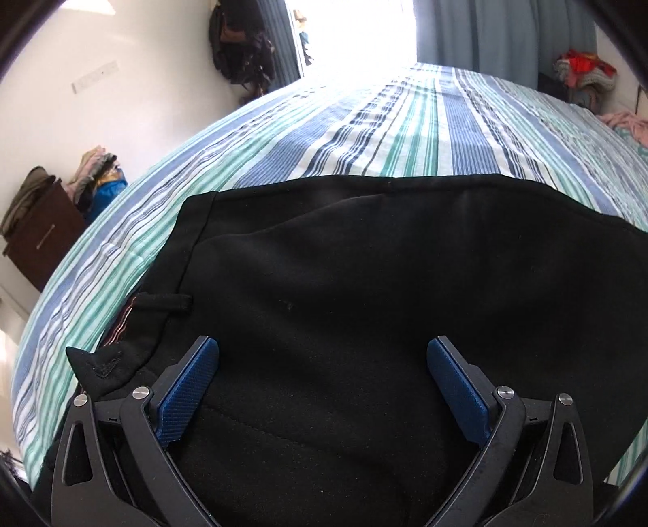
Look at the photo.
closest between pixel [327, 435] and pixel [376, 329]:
pixel [327, 435]
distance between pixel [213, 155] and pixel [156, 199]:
10.2 centimeters
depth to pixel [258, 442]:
8.3 centimeters
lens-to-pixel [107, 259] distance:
19.2 centimeters
